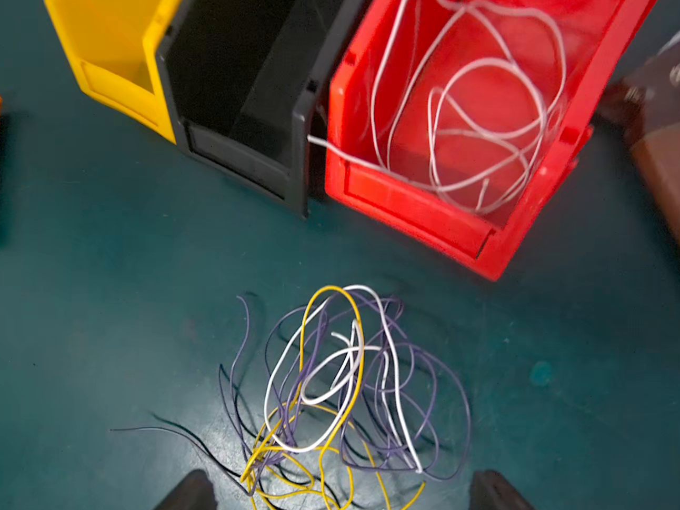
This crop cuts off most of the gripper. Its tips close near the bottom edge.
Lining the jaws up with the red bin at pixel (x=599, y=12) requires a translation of 17 cm to the right and 14 cm up.
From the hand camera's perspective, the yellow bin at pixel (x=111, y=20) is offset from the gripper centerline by 14 cm up.
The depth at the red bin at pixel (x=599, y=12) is 23 cm.
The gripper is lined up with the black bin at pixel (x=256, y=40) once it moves 7 cm to the left and 13 cm up.
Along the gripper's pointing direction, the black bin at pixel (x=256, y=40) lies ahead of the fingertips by 26 cm.
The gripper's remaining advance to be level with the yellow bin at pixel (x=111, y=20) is 28 cm.
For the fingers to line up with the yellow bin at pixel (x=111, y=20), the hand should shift 19 cm to the left.
